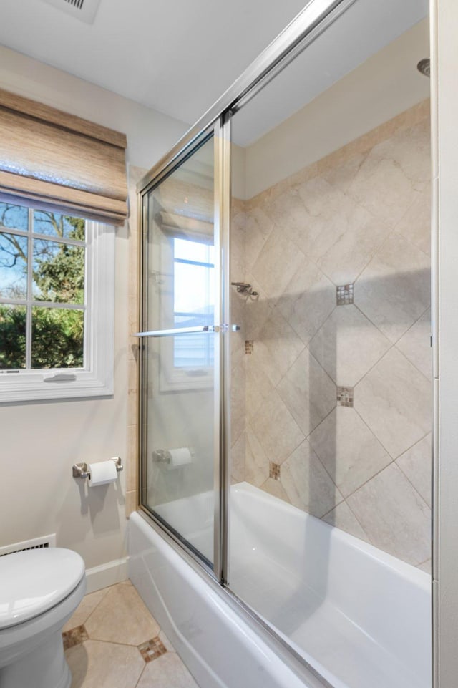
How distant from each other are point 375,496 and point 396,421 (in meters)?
0.35

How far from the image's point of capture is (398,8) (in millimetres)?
1272

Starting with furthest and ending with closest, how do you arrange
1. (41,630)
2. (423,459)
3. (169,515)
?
(169,515) → (423,459) → (41,630)

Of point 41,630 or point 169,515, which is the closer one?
point 41,630

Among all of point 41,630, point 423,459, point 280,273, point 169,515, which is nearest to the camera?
point 41,630

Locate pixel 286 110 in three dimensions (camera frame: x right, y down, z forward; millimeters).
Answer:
(322, -1305, 2047)

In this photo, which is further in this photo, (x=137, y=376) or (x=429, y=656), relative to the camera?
(x=137, y=376)

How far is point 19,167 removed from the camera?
159cm

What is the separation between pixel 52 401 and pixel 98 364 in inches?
10.7

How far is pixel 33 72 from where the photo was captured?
1.69m

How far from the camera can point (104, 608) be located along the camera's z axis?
1707 millimetres

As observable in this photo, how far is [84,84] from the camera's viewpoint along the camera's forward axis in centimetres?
182

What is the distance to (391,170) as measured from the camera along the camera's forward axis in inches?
61.2

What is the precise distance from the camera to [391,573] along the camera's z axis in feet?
4.67

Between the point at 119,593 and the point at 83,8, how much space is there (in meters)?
2.58

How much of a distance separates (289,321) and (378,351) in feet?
1.95

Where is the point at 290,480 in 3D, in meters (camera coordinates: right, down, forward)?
(0.34, 0.75, 2.03)

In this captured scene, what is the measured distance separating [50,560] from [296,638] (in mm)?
923

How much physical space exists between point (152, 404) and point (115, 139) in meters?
1.36

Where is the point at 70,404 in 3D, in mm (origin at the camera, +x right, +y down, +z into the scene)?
(-767, 294, 1770)

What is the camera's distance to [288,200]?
6.89ft

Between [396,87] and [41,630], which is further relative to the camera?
[396,87]

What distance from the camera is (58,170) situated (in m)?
1.68
